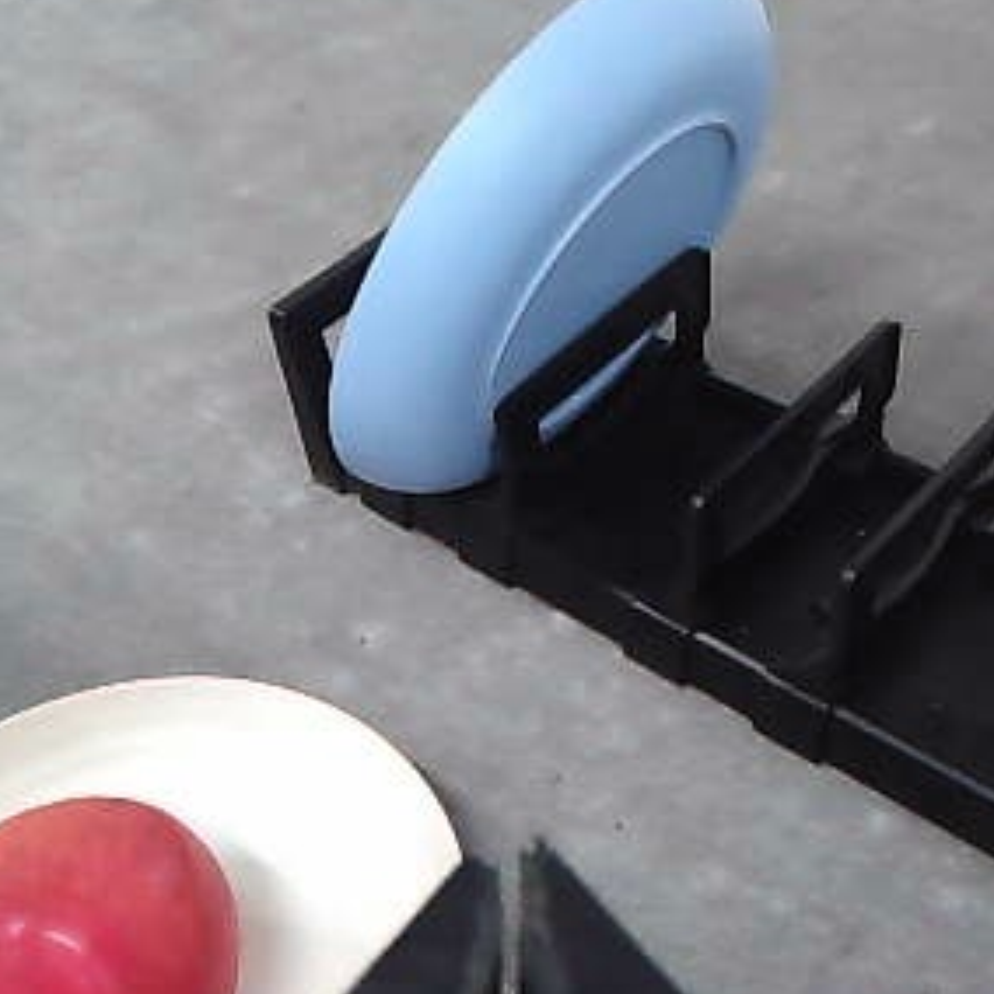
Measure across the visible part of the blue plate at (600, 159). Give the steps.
Physical size ≈ 18.5 cm
Edges: (334, 439), (758, 1)
Size in pixels = sqrt((758 - 334)^2 + (439 - 1)^2) = 610 px
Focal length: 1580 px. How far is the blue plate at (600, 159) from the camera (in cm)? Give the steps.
Distance = focal length * physical size / size in pixels = 1580 * 18.5 / 610 = 47.9 cm
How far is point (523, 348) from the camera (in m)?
0.48
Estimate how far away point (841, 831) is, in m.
0.46
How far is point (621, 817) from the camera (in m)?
0.47
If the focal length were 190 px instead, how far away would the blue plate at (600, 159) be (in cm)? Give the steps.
Distance = focal length * physical size / size in pixels = 190 * 18.5 / 610 = 5.8 cm
